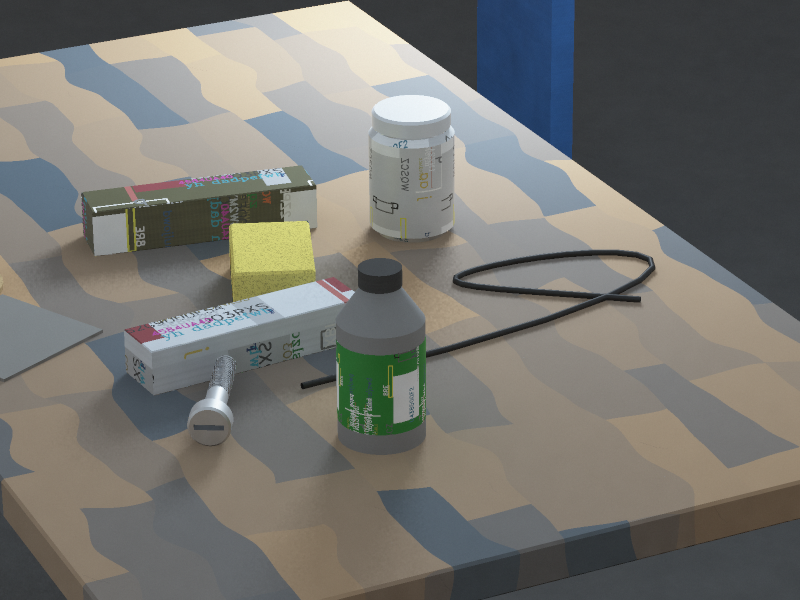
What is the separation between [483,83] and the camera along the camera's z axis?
3.98m

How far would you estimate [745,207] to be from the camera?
4.13m

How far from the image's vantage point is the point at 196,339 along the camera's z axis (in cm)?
222.7

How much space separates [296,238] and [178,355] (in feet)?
0.65

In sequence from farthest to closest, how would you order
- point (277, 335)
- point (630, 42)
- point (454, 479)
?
point (630, 42) → point (277, 335) → point (454, 479)

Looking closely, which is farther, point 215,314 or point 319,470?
point 215,314

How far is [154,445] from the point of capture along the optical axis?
84.89 inches

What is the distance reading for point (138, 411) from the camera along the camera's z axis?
86.74 inches

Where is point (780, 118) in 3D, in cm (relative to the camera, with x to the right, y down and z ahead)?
(53.4, -25.5, 441.5)

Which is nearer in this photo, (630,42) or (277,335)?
(277,335)

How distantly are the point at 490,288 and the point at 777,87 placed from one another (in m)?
2.22

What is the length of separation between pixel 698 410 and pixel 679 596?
104.9 cm

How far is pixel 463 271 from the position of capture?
2.40 meters

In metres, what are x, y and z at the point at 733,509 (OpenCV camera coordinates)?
(0.221, 0.139, 2.085)

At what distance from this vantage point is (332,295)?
2293 millimetres

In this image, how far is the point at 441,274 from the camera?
2409 mm

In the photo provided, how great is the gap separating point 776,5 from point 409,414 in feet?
9.24
